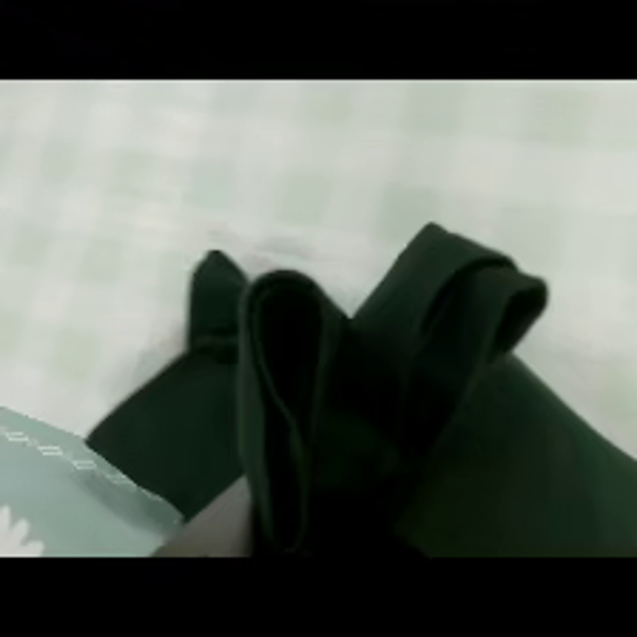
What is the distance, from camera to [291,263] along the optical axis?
469 mm

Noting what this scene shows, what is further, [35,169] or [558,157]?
[35,169]

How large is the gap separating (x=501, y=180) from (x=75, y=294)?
13.44 inches

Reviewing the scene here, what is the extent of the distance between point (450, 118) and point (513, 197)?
0.07 meters

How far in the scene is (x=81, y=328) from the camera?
534 millimetres

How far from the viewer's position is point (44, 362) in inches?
21.40

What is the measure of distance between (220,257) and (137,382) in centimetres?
11.6

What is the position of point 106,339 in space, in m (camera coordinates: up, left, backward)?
(0.012, 0.136, -0.522)

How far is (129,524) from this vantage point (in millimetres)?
483

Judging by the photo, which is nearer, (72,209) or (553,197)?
(553,197)

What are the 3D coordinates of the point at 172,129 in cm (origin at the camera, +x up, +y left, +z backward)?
(18.5, 8.6, -53.5)

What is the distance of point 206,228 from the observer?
50.3cm

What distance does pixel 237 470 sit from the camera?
1.372ft

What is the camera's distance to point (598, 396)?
37.3 centimetres

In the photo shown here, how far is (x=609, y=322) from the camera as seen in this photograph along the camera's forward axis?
1.246 feet

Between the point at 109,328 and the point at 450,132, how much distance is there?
0.29 metres

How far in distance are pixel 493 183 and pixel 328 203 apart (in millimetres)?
112

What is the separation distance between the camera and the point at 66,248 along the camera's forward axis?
0.56m

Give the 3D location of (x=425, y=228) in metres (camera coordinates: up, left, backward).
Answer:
(0.084, -0.098, -0.432)

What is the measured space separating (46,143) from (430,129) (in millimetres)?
345

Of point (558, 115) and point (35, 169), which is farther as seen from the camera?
point (35, 169)
